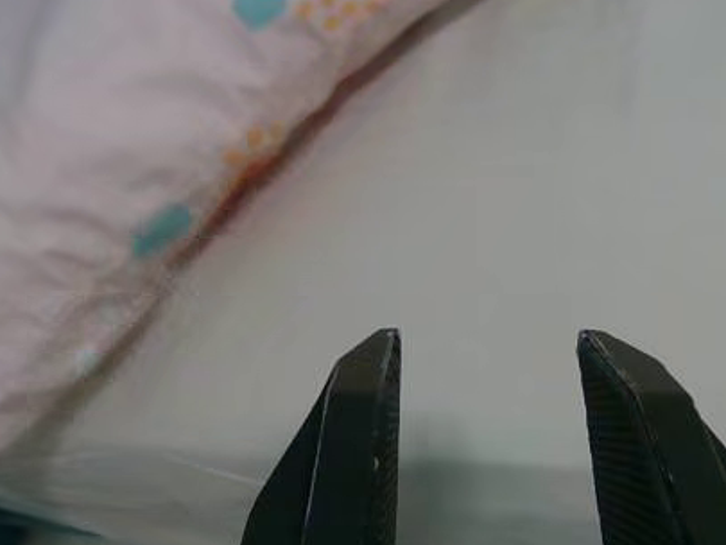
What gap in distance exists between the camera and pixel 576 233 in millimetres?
351

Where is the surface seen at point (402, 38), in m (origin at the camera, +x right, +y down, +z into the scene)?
(0.024, -0.140, 0.434)

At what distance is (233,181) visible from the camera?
0.393 metres

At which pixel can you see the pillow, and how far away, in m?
[124,160], 0.352 m

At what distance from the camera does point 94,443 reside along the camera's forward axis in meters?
0.413

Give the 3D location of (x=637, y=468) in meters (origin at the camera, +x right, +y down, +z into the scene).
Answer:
(0.032, 0.023, 0.083)

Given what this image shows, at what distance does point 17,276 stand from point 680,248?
1.005ft

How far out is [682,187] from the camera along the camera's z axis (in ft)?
1.112

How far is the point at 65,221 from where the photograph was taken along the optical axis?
1.151 ft

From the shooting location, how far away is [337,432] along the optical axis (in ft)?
0.280

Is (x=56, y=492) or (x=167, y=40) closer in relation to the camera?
(x=167, y=40)

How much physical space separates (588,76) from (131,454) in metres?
0.320

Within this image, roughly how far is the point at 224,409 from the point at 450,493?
0.411 feet

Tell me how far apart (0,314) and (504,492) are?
0.246 meters

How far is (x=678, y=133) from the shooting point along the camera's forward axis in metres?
0.350

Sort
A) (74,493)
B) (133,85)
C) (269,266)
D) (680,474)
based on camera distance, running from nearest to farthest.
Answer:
(680,474), (133,85), (269,266), (74,493)

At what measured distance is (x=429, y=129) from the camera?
40.3 cm

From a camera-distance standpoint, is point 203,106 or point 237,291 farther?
point 237,291

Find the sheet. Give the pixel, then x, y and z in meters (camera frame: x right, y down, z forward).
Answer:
(662,160), at (0.147, -0.055, 0.348)
